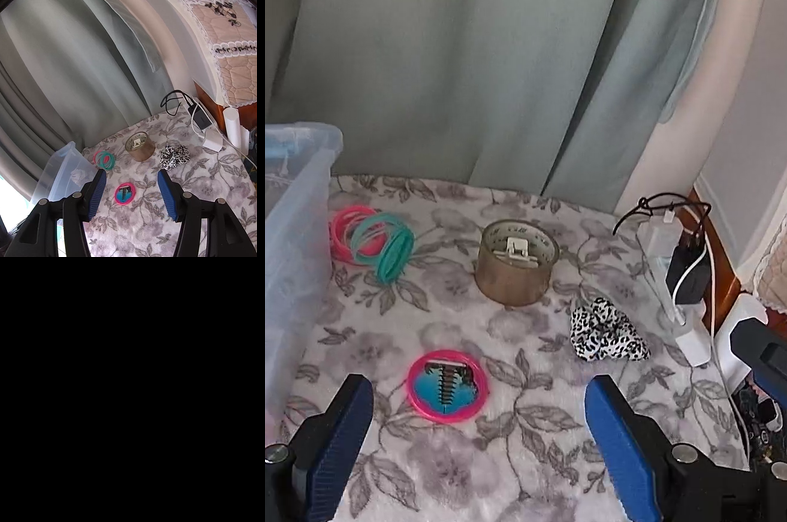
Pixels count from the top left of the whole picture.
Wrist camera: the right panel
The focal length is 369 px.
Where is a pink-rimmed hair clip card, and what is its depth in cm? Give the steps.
Position in the image: (445, 386)
Opposite edges: (406, 397), (486, 376)
Apparent span = sqrt((486 - 406)**2 + (397 - 376)**2) = 83 px
Real span ~ 7.4 cm
Distance from the camera = focal length * real span / apparent span = 369 * 7.4 / 83 = 32.9 cm
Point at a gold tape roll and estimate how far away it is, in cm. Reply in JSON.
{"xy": [517, 263], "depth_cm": 38.6}
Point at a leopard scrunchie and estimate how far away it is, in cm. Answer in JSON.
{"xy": [605, 331], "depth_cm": 35.7}
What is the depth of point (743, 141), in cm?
35.0
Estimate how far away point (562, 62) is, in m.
0.357
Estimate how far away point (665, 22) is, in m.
0.302
